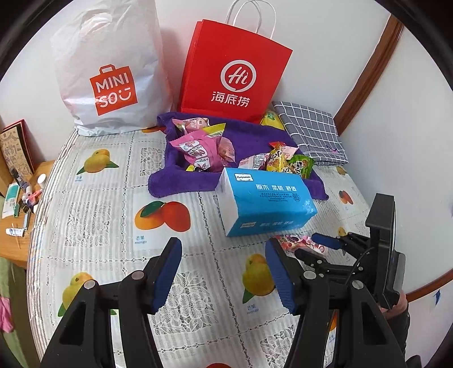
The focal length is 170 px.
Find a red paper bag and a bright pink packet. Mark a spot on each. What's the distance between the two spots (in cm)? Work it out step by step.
Red paper bag: pixel (233, 68), depth: about 30.6 cm
Bright pink packet: pixel (198, 147), depth: about 25.5 cm
Gap in the image plane: about 21.6 cm
Depth gap = 30.6 - 25.5 = 5.1 cm
Straight-line distance = sqrt(gap in the image plane^2 + depth gap^2) = sqrt(21.6^2 + 5.1^2) = 22.2 cm
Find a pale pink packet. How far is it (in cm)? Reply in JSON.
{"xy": [187, 125], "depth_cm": 30.4}
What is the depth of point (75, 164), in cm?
24.2
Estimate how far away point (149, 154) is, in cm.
30.7
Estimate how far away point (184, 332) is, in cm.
15.3
